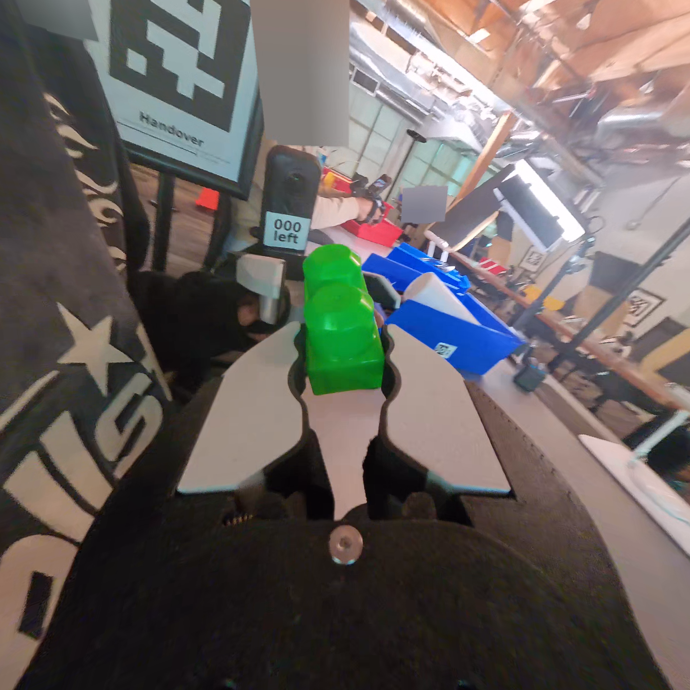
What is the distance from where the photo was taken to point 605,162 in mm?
4671

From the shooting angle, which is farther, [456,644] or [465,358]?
[465,358]

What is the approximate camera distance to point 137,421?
0.21 metres

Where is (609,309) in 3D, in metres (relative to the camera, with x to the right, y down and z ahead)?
(1.321, -0.178, 1.445)

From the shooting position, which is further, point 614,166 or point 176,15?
point 614,166

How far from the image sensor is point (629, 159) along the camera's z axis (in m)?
4.13

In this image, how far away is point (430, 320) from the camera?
0.47m

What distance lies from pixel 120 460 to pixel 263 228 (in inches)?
8.09

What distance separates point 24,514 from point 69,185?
0.18 metres

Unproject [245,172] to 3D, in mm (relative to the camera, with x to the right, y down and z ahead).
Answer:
(-173, -301, 505)

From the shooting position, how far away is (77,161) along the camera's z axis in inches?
8.26

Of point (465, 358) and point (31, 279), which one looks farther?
point (465, 358)

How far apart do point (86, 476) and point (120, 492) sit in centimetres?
15.3

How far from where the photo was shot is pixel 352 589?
0.147ft

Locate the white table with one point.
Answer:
(496, 395)

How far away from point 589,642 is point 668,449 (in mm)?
2389

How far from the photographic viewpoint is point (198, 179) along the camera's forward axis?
0.48 metres

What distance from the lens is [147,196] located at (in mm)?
2642
